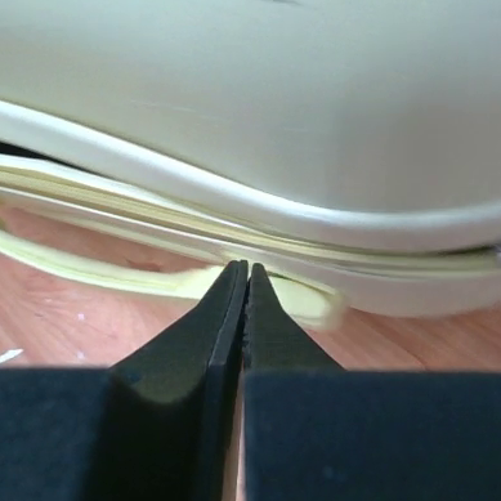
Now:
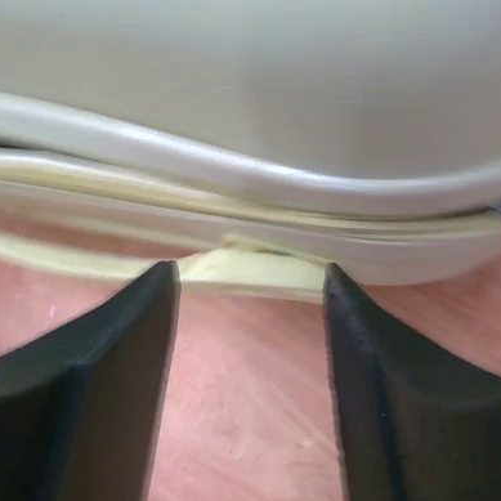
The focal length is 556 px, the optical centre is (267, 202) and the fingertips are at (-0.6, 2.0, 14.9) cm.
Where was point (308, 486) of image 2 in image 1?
out of view
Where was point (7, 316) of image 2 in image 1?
[36, 319]
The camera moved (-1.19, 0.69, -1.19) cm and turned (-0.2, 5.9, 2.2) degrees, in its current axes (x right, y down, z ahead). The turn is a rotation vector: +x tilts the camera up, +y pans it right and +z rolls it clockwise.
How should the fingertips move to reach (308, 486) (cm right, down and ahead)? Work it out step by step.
Match in image 1: out of view, so can't triangulate
Depth by eye ≈ 24.2 cm
Right of the camera = (x - centre x) · depth / focal length = (308 - 267) · 24.2 / 556 = 1.8 cm
Down from the camera = (y - centre y) · depth / focal length = (486 - 202) · 24.2 / 556 = 12.4 cm
From the fingertips = (right, down, depth) - fingertips = (1.8, 12.4, 24.2) - (-0.6, 2.0, 14.9) = (2.4, 10.4, 9.3) cm
If I closed now, would that point be between the fingertips? no
